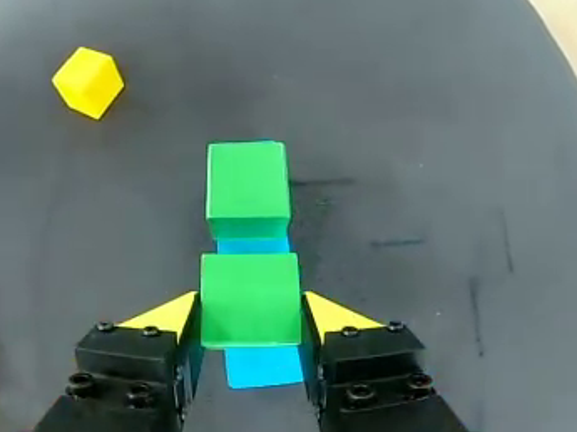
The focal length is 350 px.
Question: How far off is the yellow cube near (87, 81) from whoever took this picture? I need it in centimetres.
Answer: 18.7 cm

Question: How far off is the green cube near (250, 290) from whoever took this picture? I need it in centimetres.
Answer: 9.8 cm

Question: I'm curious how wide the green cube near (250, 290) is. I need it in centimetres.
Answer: 2.9 cm

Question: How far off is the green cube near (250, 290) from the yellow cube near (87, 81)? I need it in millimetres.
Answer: 159 mm

